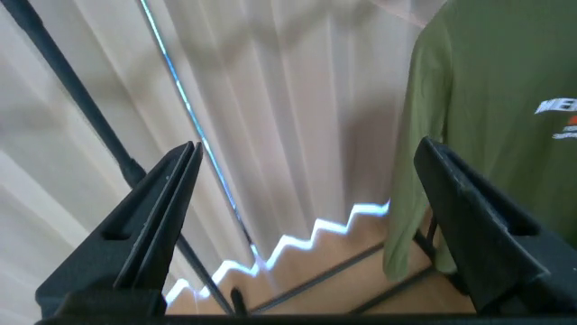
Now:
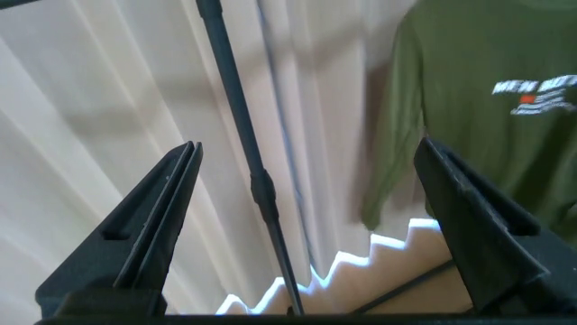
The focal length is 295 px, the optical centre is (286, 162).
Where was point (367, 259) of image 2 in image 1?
[310, 243]
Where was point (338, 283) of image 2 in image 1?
[281, 265]
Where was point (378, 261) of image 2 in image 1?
[320, 244]
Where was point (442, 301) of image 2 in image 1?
[374, 279]
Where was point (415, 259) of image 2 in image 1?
[355, 242]
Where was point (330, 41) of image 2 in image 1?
[225, 38]
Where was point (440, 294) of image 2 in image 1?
[373, 274]
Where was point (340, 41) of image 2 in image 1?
[236, 37]
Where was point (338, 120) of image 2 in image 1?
[250, 111]
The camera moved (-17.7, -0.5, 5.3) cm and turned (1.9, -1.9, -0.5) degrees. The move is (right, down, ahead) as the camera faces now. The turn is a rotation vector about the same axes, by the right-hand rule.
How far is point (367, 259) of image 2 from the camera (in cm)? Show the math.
In image 1: (310, 243)
Lens distortion: small
With the camera's turn undone = (310, 243) rotated by (-1.9, 1.9, 0.5) degrees = (319, 254)
Shift in x = 319 - 367 = -48 px
Pixels from centre = 319 - 286 = 33 px
Depth = (focal length · move right - pixels from centre · move ahead) / shift = (295 · (-17.7) - 33 · 5.3) / (-48) = (-5221.5 - 174.9) / (-48) = -5396.4 / (-48) = 112.4 cm
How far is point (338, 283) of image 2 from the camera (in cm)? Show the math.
In image 1: (281, 265)
Lens distortion: small
With the camera's turn undone = (281, 265) rotated by (-1.9, 1.9, 0.5) degrees = (290, 276)
Shift in x = 290 - 338 = -48 px
Pixels from centre = 290 - 286 = 4 px
Depth = (focal length · move right - pixels from centre · move ahead) / shift = (295 · (-17.7) - 4 · 5.3) / (-48) = (-5221.5 - 21.2) / (-48) = -5242.7 / (-48) = 109.2 cm
